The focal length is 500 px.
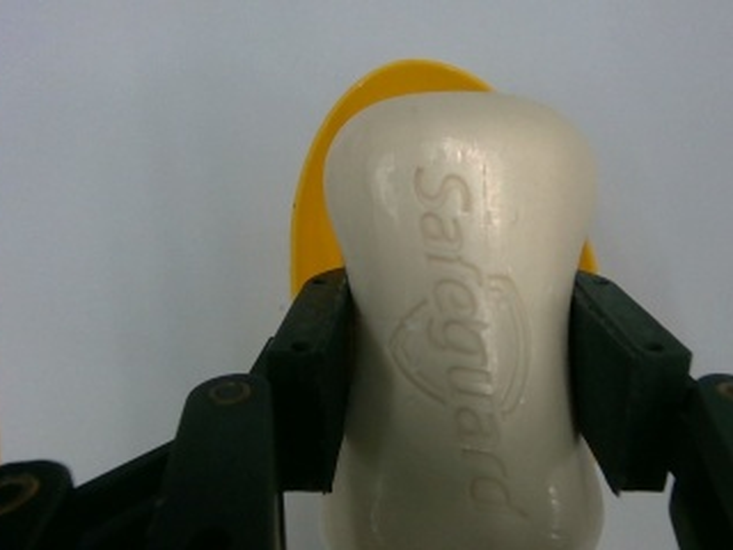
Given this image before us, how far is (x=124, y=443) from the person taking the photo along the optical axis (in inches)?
6.77

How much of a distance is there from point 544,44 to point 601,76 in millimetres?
24

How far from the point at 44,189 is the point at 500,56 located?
169 millimetres

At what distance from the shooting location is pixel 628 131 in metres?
0.174

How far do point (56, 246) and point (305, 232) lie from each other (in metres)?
0.106

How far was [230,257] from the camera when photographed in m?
0.177

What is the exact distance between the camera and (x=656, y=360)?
6.6 cm

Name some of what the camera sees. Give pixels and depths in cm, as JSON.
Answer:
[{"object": "orange bowl", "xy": [310, 216], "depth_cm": 13.2}]

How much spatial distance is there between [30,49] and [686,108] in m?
0.240

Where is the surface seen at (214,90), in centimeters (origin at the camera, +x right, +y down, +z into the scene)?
(-5.4, -6.6, 18.4)

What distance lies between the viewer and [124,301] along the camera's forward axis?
0.177 m

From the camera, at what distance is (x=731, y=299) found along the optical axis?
16.5cm

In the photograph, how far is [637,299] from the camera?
6.58 inches

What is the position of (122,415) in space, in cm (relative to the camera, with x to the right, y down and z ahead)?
(-8.1, 4.7, 17.3)

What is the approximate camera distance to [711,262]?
0.167m
